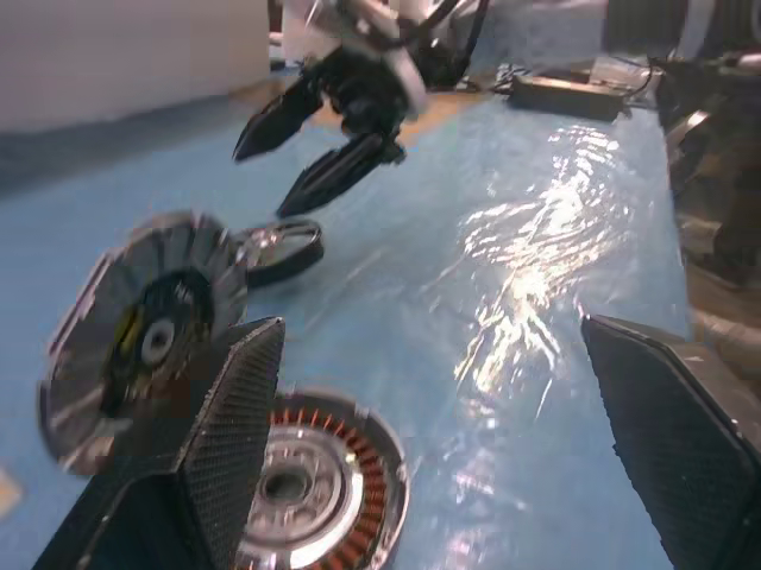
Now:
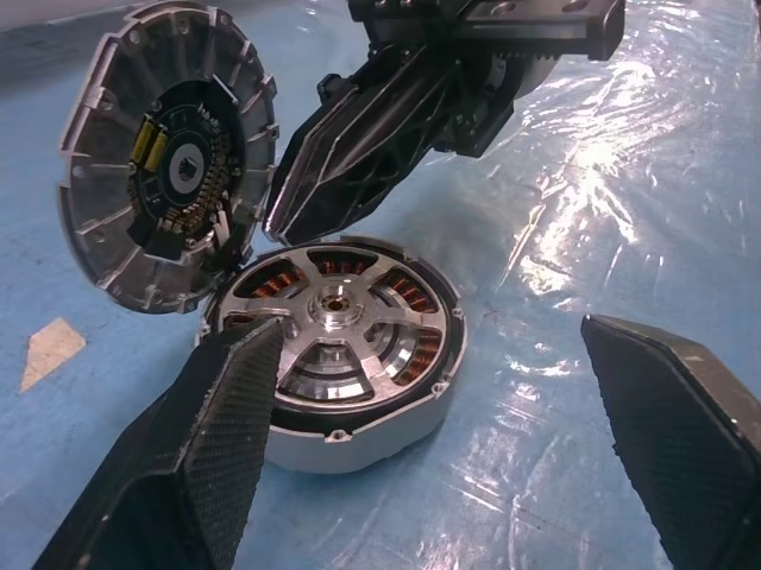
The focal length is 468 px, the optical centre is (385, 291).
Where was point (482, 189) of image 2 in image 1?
[425, 322]
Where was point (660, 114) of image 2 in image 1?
[586, 243]
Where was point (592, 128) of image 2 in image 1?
[527, 257]
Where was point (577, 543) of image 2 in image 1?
out of view
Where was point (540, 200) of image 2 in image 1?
[478, 332]
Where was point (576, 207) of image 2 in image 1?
[510, 339]
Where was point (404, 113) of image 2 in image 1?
moved
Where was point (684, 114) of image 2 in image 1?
[606, 243]
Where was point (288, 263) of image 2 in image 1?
hidden
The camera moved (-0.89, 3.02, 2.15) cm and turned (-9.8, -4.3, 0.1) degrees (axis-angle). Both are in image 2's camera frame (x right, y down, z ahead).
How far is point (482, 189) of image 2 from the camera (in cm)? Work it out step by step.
Same point in image 1: (425, 322)
Lens distortion: small
Corrected for the turn = (425, 322) rotated by (9.8, 4.3, -0.1) degrees = (461, 242)
Disparity in y = 242 − 189 = 53 px
Pixels from centre = 242 − 291 = -49 px
Depth = (focal length × move down − pixels from centre × move ahead) ÷ disparity = (468 × 3.02 − (-49) × 2.15) ÷ 53 = (1413.36 − (-105.35)) ÷ 53 = 1518.71 ÷ 53 = 28.7 cm
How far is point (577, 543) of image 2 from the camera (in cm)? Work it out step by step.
Same point in image 1: out of view, so can't triangulate
Depth by eye ≈ 14.1 cm
